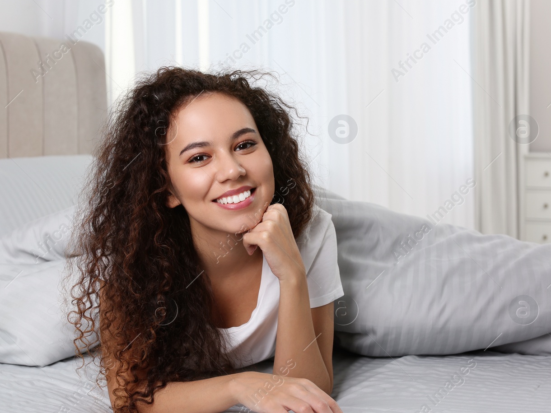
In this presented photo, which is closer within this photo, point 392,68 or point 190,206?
point 190,206

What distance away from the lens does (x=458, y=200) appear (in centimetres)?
333

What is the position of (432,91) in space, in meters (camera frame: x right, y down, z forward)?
(0.81, -0.60, 3.24)

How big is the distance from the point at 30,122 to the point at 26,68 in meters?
0.21

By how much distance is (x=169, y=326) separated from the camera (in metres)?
1.11

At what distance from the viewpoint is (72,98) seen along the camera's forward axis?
99.5 inches

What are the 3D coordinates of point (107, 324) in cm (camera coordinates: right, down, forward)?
(-30, 21, 108)

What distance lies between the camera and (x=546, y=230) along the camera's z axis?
11.0 feet

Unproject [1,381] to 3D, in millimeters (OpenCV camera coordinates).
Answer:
(-535, 341, 1172)

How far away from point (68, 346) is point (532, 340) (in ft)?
3.09

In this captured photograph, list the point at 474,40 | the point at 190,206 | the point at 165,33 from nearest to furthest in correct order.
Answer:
the point at 190,206 < the point at 165,33 < the point at 474,40

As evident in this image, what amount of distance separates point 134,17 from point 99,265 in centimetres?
187

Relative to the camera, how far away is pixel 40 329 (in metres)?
1.24

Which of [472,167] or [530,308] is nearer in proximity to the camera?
[530,308]

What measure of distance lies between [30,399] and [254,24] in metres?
2.17

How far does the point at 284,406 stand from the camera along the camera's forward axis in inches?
35.1

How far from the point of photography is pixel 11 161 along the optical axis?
1.84m

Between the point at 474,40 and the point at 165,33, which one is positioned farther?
the point at 474,40

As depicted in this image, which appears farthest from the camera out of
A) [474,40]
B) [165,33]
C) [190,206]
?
[474,40]

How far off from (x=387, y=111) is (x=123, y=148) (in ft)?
7.25

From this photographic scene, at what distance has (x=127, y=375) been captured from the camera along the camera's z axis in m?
1.03

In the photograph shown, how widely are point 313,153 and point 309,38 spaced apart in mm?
549

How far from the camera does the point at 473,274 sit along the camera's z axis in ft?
4.09
